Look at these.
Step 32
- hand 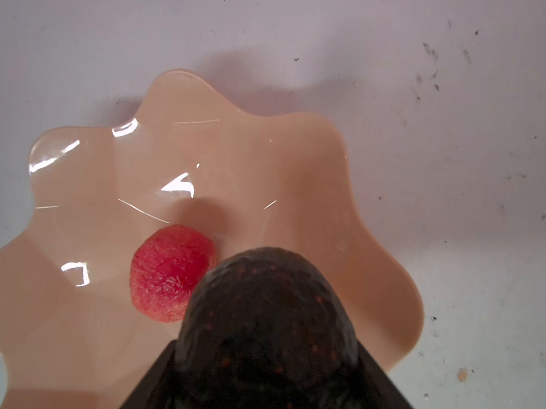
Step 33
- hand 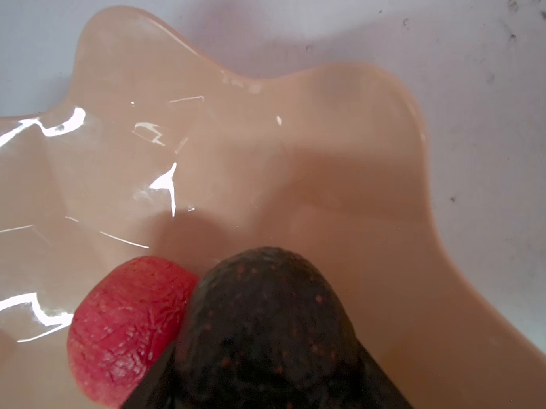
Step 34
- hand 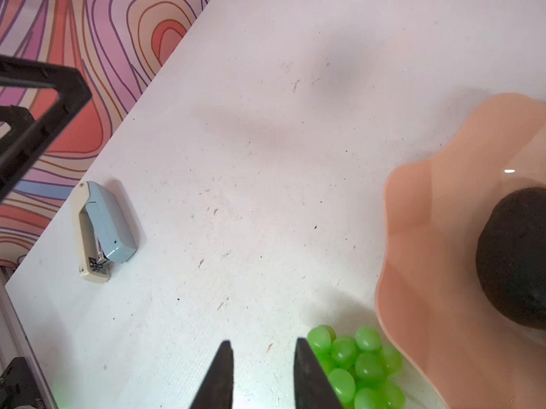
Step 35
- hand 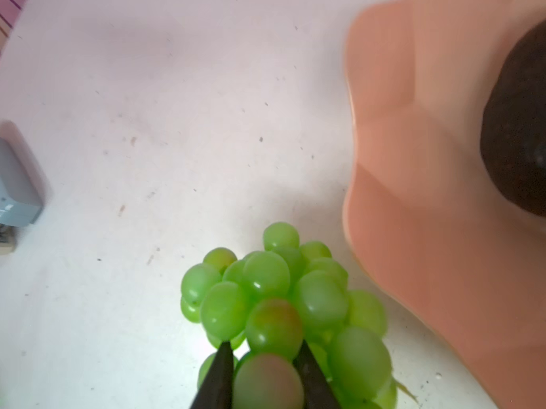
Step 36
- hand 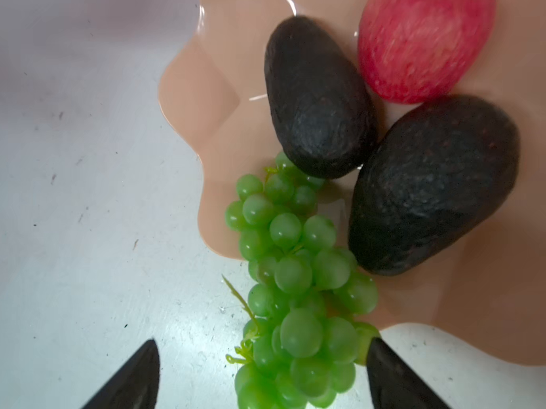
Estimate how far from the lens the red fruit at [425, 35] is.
About 112 millimeters.

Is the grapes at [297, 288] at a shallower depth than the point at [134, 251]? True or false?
True.

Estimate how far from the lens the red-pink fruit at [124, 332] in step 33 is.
About 97 millimeters.

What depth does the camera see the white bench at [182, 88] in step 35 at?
About 243 millimeters.

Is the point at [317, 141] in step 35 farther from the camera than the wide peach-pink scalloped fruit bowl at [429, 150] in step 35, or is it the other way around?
The point at [317, 141] in step 35.

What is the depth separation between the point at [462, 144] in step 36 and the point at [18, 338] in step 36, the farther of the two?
About 131 millimeters.

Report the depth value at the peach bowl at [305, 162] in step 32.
About 160 millimeters.

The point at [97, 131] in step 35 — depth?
About 268 millimeters.

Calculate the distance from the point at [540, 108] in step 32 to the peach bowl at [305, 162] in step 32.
About 191 millimeters.

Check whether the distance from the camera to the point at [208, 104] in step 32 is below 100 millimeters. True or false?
False.

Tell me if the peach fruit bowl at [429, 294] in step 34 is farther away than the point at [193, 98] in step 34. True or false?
False.

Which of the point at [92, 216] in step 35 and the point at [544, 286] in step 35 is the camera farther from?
The point at [92, 216] in step 35.

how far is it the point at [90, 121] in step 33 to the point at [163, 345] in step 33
About 94 millimeters.

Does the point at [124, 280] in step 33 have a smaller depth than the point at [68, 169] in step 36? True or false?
True.

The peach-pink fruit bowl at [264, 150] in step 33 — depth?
About 104 millimeters.

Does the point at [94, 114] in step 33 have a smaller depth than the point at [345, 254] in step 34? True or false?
True.

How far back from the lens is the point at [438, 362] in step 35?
About 155 millimeters.

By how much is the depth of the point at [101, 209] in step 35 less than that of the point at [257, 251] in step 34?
56 millimeters.

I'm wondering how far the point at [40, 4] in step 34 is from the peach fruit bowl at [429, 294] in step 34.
About 632 millimeters.

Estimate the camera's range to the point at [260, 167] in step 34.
About 346 millimeters.

